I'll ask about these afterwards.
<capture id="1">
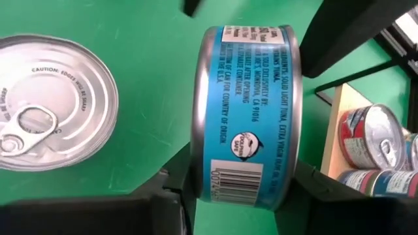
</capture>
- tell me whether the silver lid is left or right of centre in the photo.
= left
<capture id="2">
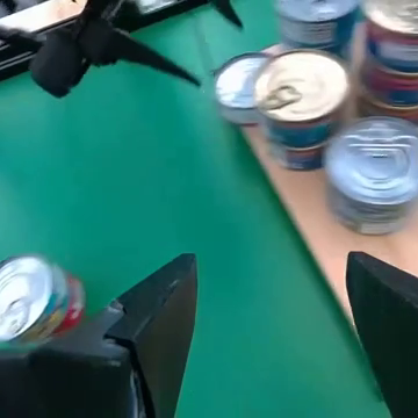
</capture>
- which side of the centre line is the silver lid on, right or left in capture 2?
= right
